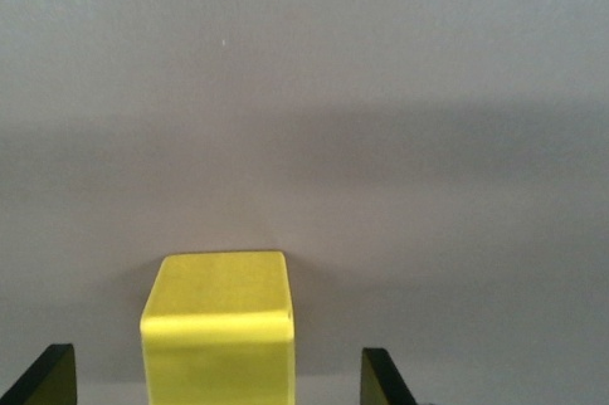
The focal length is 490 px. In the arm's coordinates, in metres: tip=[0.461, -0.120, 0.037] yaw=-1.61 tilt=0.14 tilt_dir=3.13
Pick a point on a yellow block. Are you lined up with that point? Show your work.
Yellow block: pixel (217, 325)
Going straight down, the gripper lands at: (222, 360)
Gap right in the image ≈ -0.002 m
Gap up in the image ≈ 0.016 m
Image right, in the arm's axes = (cos(yaw), sin(yaw)) = (cos(-1.61), sin(-1.61)) = (-0.039, -0.999)
Image up, in the arm's axes = (-sin(yaw), cos(yaw)) = (0.999, -0.039)
Move = gap right * image right + gap up * image up = -0.002 * (-0.039, -0.999) + 0.016 * (0.999, -0.039) = (0.016, 0.001) m
New position = tip + move = (0.461, -0.120) + (0.016, 0.001) = (0.477, -0.119) m
Length of the move = sqrt(0.016^2 + 0.001^2) = 0.016 m
Lined up (within 0.02 m)? 0.016 < 0.02, so yes
